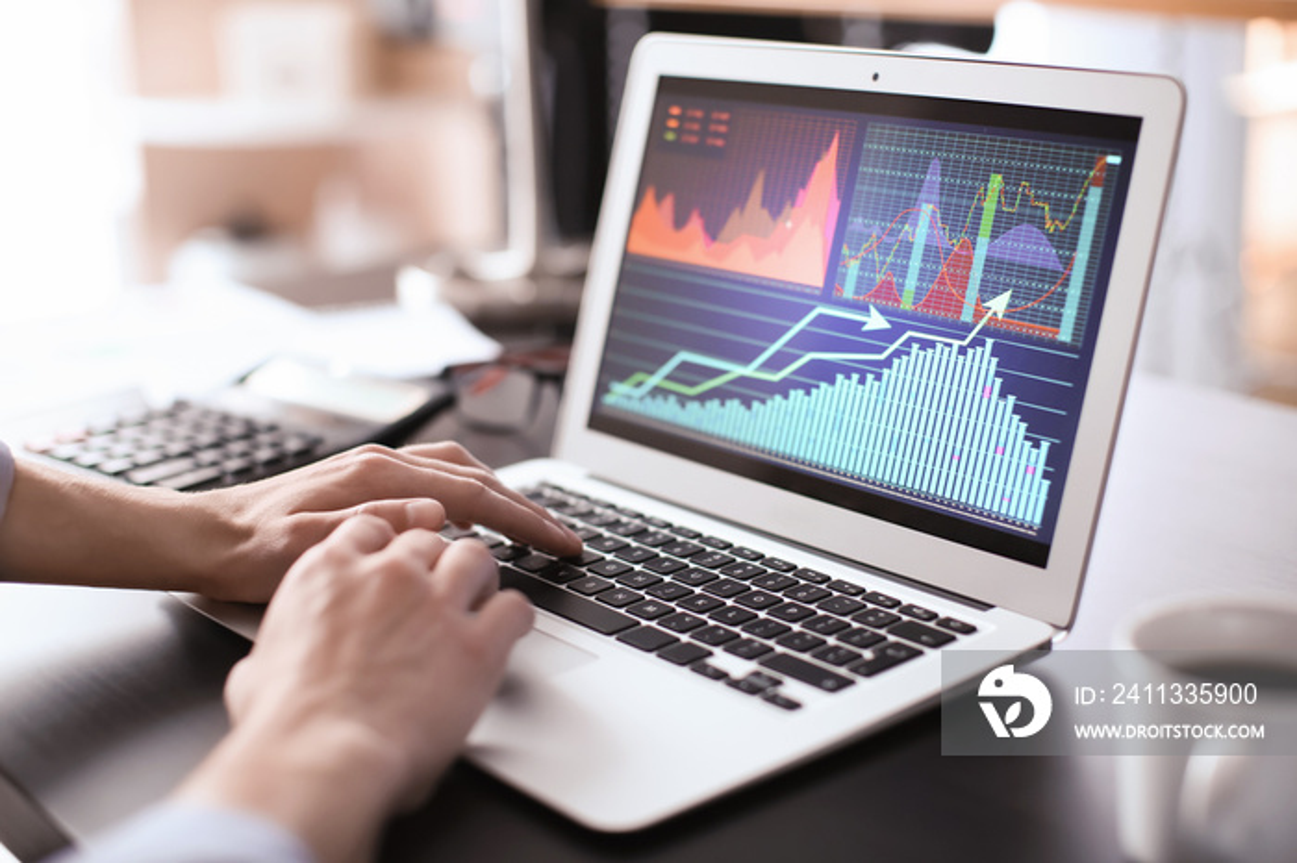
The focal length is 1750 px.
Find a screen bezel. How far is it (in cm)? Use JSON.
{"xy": [834, 519], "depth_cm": 77.8}
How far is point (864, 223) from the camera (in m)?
0.786
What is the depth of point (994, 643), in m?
0.689
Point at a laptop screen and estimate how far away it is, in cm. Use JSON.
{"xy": [868, 300], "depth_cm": 78.3}
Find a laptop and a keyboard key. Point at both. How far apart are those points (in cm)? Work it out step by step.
Laptop: pixel (823, 408), depth ≈ 79.2 cm
Keyboard key: pixel (566, 602), depth ≈ 72.3 cm
Gap across the image ≈ 14.0 cm
Depth gap = 79.2 − 72.3 = 6.9 cm
Distance = √(gap across the image² + depth gap²) = √(14.0² + 6.9²) = 15.6 cm
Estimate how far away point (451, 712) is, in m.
0.609
